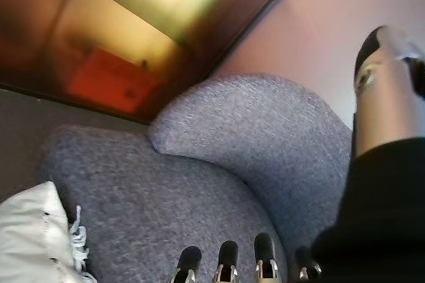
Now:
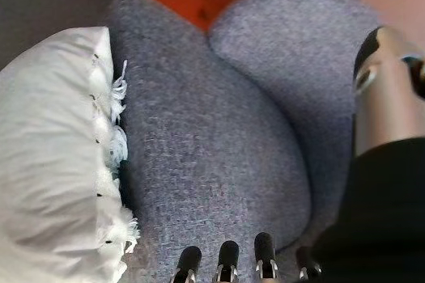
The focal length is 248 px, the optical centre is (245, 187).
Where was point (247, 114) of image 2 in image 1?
[206, 199]
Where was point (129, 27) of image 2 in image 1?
[73, 170]
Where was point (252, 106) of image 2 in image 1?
[208, 187]
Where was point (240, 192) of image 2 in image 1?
out of view
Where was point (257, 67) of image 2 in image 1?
[202, 150]
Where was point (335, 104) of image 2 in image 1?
[279, 159]
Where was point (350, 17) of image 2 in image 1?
[271, 94]
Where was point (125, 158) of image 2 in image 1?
out of view
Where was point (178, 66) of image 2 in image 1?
[132, 188]
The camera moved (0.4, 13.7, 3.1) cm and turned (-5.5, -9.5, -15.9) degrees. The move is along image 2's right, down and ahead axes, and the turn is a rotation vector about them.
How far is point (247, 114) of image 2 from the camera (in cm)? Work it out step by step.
Match in image 1: (206, 199)
Lens distortion: small
Without the rotation = (206, 199) rotated by (5.5, 9.5, 15.9) degrees = (248, 170)
Disparity in y = 170 - 114 = 56 px
Pixels from centre = 170 - 187 = -17 px
Depth = (focal length * move down - pixels from centre * move ahead) / disparity = (248 * 13.7 - (-17) * 3.1) / 56 = (3397.6 - (-52.7)) / 56 = 3450.3 / 56 = 61.6 cm
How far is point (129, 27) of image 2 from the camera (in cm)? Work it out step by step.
Match in image 1: (73, 170)
Lens distortion: small
Without the rotation = (73, 170) rotated by (5.5, 9.5, 15.9) degrees = (138, 111)
Disparity in y = 111 - 27 = 84 px
Pixels from centre = 111 - 187 = -76 px
Depth = (focal length * move down - pixels from centre * move ahead) / disparity = (248 * 13.7 - (-76) * 3.1) / 84 = (3397.6 - (-235.6)) / 84 = 3633.2 / 84 = 43.3 cm
